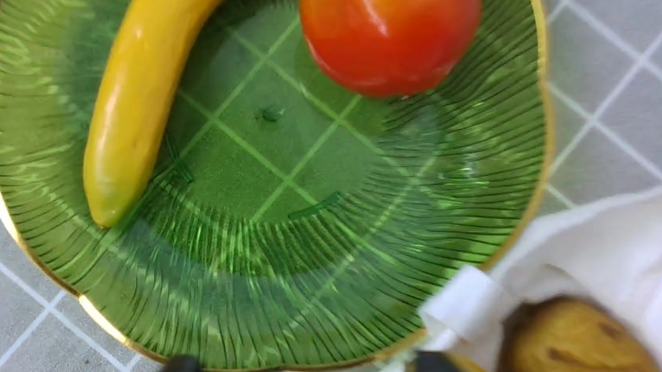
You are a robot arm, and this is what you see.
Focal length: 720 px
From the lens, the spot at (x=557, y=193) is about 35.6 cm away.
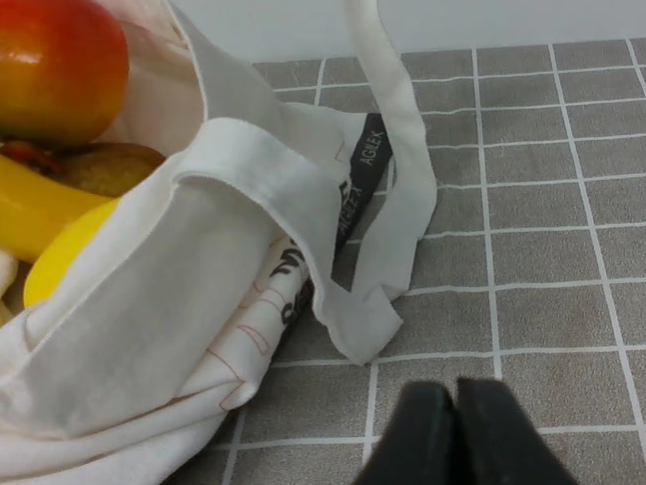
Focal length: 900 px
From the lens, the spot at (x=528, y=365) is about 32.8 cm away.
